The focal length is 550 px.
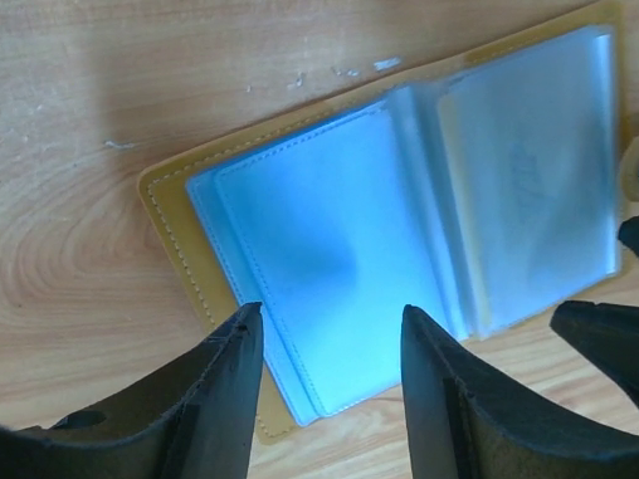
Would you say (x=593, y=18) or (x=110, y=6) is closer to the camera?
(x=110, y=6)

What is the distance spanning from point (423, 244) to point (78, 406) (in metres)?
0.120

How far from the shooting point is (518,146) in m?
0.171

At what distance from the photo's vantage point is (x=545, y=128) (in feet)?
0.563

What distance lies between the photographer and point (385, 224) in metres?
0.168

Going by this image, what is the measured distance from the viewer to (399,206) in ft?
0.547

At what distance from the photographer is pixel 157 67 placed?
14.4 cm

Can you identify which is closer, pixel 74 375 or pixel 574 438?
pixel 574 438

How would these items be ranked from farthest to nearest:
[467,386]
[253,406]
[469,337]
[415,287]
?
[469,337]
[415,287]
[253,406]
[467,386]

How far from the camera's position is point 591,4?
0.566 feet

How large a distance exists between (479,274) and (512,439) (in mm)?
128

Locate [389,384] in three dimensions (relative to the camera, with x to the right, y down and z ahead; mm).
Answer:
(25, 52, 193)

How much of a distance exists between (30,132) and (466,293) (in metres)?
0.140

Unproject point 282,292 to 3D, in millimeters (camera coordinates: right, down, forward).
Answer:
(-11, 16, 168)

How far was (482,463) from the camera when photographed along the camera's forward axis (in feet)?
0.218

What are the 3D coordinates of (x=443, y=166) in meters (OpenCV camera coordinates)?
(0.038, -0.022, 0.166)

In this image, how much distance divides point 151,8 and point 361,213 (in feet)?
0.258

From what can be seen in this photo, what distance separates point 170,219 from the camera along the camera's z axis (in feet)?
0.517

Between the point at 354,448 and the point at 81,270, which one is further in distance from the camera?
the point at 354,448

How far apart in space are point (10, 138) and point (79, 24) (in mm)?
34

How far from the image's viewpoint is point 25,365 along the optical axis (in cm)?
16.1

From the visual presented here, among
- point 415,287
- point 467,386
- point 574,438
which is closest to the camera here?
point 574,438

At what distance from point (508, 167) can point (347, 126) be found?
0.057 meters
